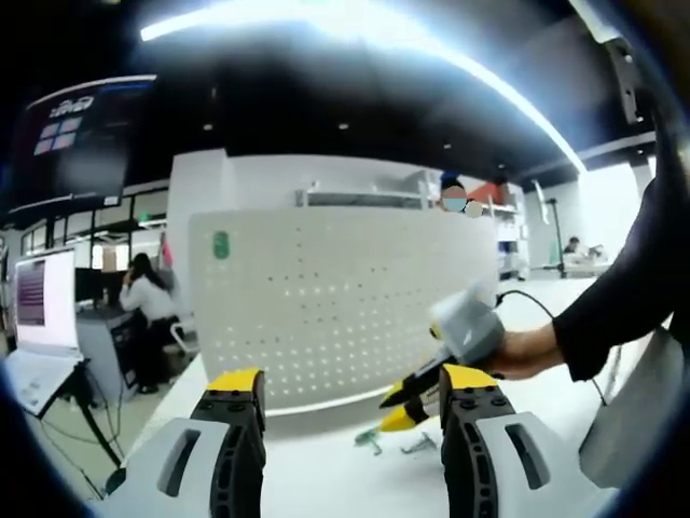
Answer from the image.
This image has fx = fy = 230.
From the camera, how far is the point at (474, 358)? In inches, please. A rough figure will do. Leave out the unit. 8
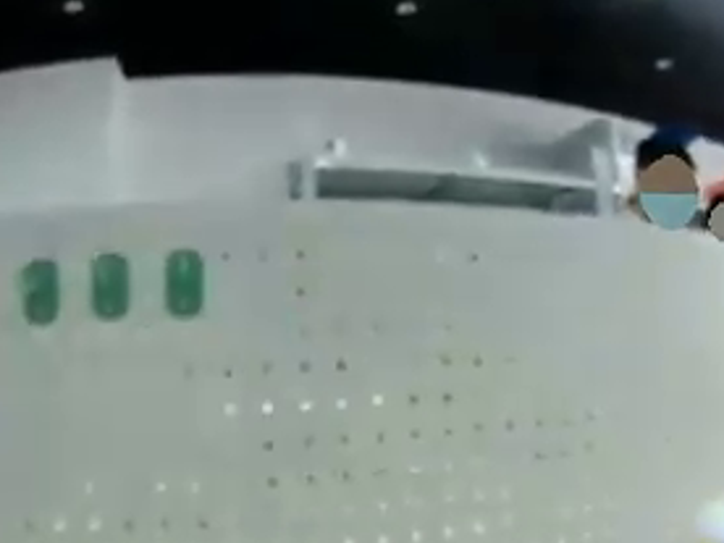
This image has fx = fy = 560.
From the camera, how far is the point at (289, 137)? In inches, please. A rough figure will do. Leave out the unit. 115
